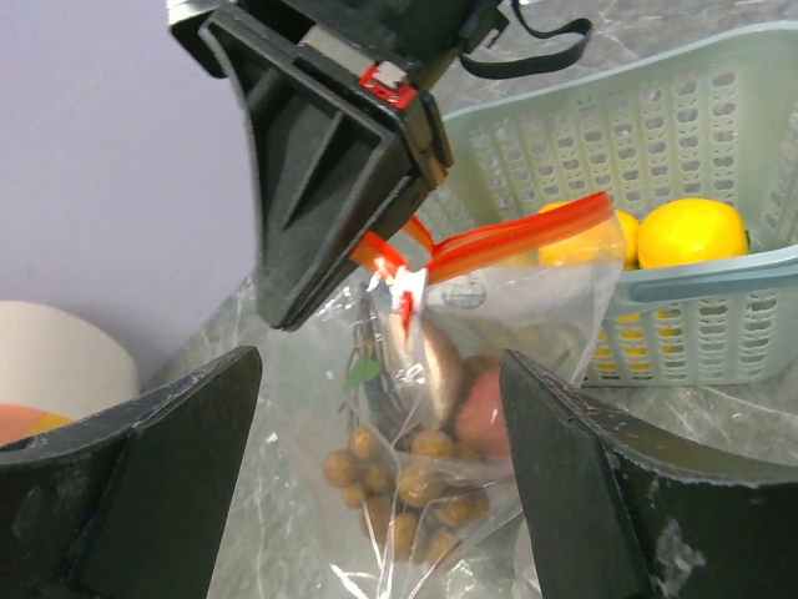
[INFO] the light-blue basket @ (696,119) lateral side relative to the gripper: right
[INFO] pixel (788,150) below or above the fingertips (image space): above
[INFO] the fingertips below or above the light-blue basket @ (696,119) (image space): below
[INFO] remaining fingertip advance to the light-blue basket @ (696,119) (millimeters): 252
